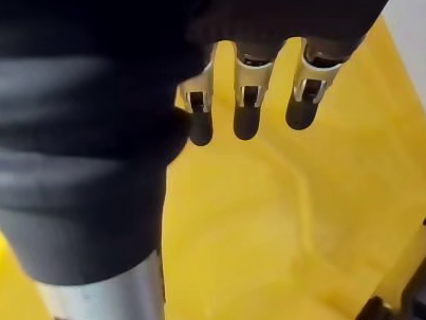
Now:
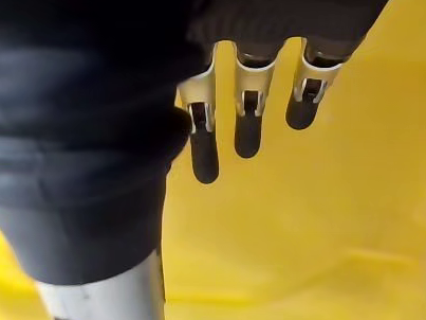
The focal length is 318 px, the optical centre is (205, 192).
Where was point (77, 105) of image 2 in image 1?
on the gripper
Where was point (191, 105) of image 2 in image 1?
on the gripper
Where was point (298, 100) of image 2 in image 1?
on the gripper
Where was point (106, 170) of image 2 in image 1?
on the gripper
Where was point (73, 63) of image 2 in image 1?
on the gripper
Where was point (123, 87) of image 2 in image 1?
on the gripper
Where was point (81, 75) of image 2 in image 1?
on the gripper
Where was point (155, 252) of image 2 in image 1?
on the gripper
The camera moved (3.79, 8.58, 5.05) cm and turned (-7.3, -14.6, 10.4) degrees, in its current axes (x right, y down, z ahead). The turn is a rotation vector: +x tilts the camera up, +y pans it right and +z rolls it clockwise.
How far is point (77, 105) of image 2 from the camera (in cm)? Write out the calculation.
In image 1: it moves with the camera, so can't triangulate
Estimated depth ≈ 4.5 cm
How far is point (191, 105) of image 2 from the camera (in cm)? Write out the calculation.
In image 1: it moves with the camera, so can't triangulate
Estimated depth ≈ 13.2 cm
